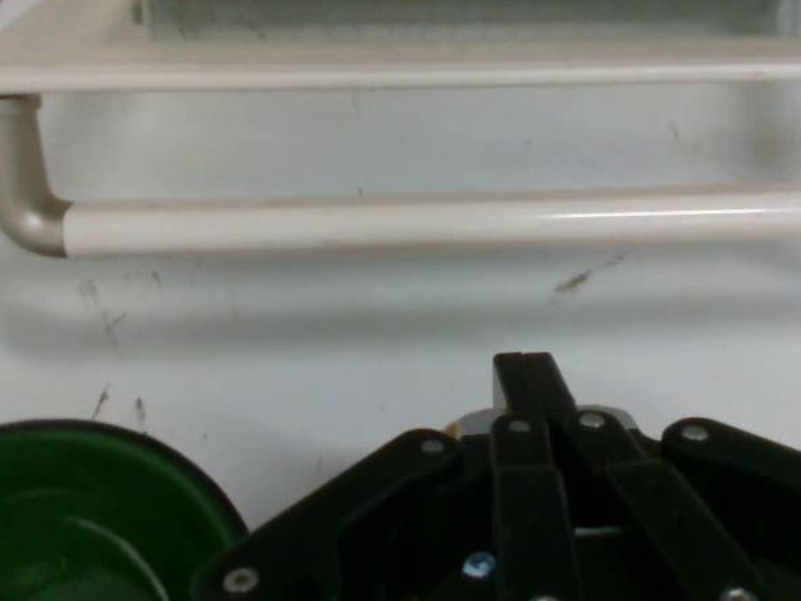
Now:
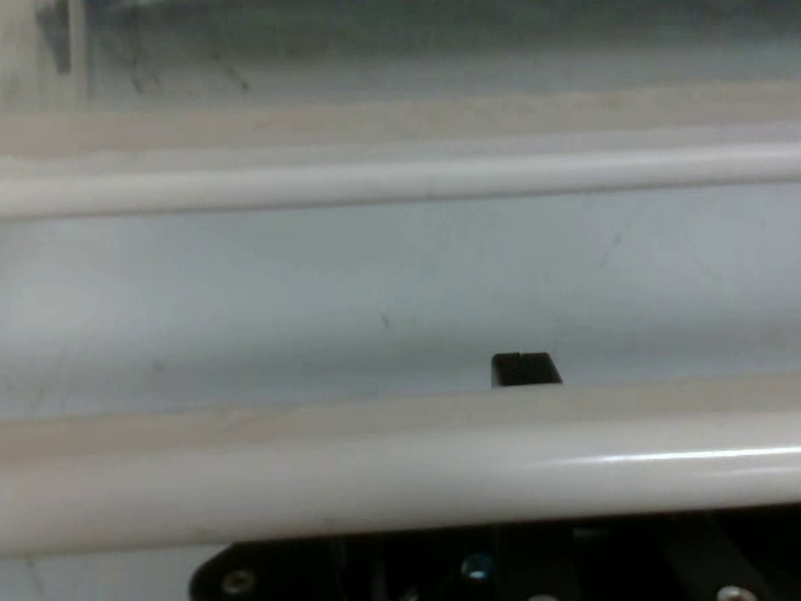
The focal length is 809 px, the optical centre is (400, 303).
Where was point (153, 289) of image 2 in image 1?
[195, 164]
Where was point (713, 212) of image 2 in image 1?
[599, 125]
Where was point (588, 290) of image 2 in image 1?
[508, 174]
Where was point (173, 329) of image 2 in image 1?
[209, 191]
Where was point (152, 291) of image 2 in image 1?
[194, 166]
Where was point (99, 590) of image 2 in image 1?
[160, 346]
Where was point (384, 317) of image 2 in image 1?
[361, 188]
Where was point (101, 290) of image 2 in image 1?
[157, 164]
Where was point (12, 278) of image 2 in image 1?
[92, 154]
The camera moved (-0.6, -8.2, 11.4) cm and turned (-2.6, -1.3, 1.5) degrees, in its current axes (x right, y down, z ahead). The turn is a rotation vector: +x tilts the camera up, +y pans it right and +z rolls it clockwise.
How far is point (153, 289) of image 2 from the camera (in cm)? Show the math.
Match in image 1: (195, 164)
Lens distortion: small
With the camera's turn undone = (195, 164) rotated by (2.6, 1.3, -1.5) degrees = (209, 132)
Shift in y = 132 - 289 = -157 px
Pixels from centre = 132 - 303 = -171 px
Depth = (focal length * move down - pixels from centre * move ahead) / shift = (809 * (-8.2) - (-171) * 11.4) / (-157) = (-6633.8 - (-1949.4)) / (-157) = -4684.4 / (-157) = 29.8 cm
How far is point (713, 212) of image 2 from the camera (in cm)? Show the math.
Match in image 1: (599, 125)
Lens distortion: small
With the camera's turn undone = (599, 125) rotated by (2.6, 1.3, -1.5) degrees = (616, 79)
Shift in y = 79 - 212 = -133 px
Pixels from centre = 79 - 303 = -224 px
Depth = (focal length * move down - pixels from centre * move ahead) / shift = (809 * (-8.2) - (-224) * 11.4) / (-133) = (-6633.8 - (-2553.6)) / (-133) = -4080.2 / (-133) = 30.7 cm
